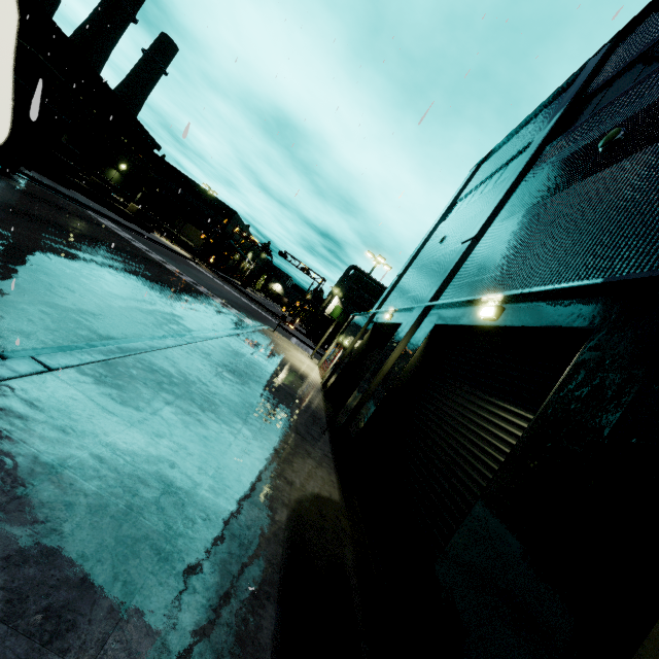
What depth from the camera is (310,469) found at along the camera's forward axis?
6867 mm

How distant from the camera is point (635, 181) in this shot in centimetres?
498

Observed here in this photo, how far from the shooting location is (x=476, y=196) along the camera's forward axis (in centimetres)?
1498

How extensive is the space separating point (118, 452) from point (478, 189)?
666 inches

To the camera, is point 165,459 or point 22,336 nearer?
point 165,459

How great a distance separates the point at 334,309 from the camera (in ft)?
200

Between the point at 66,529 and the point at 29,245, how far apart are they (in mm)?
9728

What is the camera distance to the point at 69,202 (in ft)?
71.2

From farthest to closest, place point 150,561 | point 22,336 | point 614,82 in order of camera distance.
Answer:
point 614,82
point 22,336
point 150,561

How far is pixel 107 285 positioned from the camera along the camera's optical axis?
34.0 ft

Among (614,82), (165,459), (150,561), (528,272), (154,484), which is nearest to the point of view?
(150,561)

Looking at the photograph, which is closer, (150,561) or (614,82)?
(150,561)

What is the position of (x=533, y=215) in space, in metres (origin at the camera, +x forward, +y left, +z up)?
(7.55, -4.68, 2.61)

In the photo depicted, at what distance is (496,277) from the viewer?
722 centimetres

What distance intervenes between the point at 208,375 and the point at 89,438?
434 centimetres

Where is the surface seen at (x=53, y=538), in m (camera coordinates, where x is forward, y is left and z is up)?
(2.54, 2.13, -1.61)

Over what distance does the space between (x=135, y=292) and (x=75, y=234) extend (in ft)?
17.8

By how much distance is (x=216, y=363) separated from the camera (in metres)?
9.30

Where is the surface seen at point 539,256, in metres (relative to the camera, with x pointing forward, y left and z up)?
(6.15, -3.91, 1.35)

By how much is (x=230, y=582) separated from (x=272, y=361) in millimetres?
11971

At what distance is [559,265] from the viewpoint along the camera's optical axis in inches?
212

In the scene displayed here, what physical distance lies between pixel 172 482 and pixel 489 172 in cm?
1691

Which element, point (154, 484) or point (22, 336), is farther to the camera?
point (22, 336)
